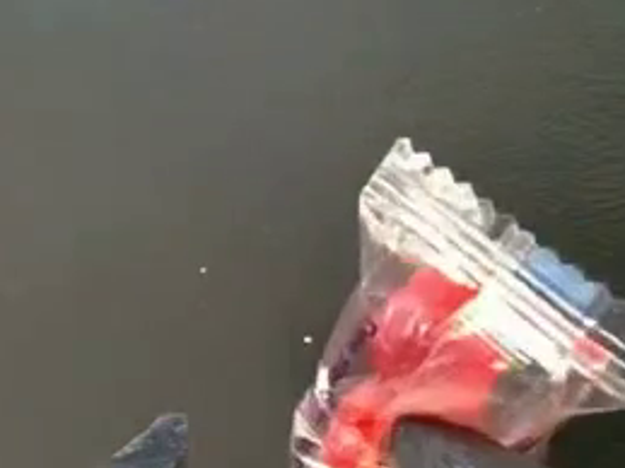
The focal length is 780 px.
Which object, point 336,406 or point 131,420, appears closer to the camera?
point 336,406

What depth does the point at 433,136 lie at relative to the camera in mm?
99

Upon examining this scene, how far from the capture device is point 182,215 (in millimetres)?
116

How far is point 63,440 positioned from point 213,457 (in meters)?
0.032

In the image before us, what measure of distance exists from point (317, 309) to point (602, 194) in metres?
0.039

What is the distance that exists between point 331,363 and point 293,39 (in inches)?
1.69

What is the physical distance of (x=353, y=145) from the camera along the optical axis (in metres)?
0.103

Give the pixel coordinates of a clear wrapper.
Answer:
(469, 348)

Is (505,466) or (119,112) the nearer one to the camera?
(505,466)

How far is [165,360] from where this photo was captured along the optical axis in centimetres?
12.3

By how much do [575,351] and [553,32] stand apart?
0.036m

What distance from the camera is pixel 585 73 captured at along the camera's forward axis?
91 millimetres

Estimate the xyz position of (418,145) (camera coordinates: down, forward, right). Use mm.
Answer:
(-11, 100, 13)

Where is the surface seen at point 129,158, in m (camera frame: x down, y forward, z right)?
(-0.011, 0.118, -0.028)

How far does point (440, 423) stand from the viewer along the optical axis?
0.328 ft

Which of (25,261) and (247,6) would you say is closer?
(247,6)

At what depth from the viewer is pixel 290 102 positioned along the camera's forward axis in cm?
10.6

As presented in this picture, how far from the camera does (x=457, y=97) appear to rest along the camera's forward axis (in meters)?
0.097
